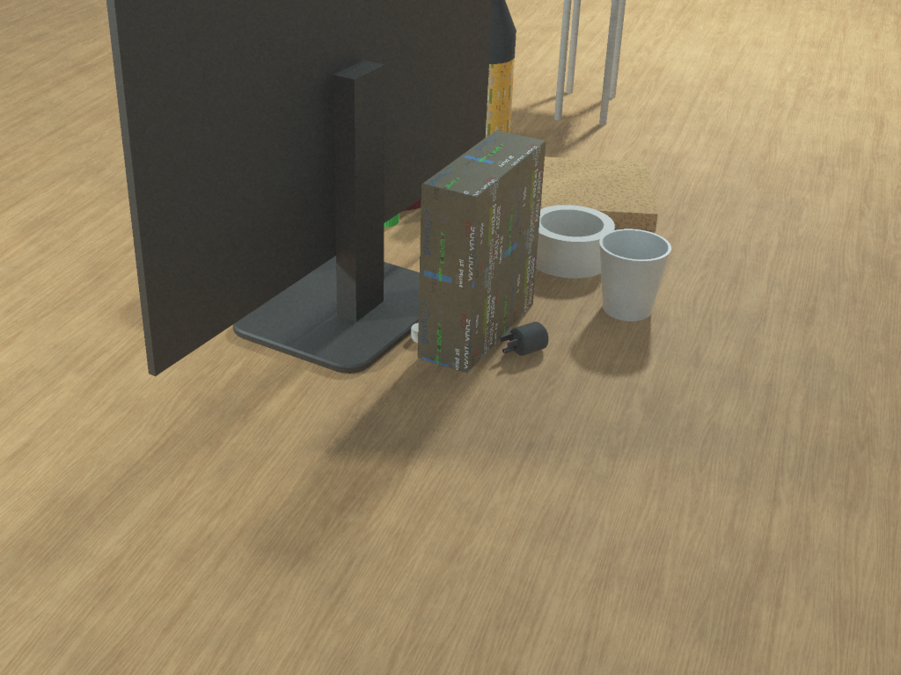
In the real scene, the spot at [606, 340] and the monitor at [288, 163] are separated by 1.3 ft, point to point.
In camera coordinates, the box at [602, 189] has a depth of 5.2 ft.
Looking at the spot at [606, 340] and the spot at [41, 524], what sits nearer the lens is the spot at [41, 524].
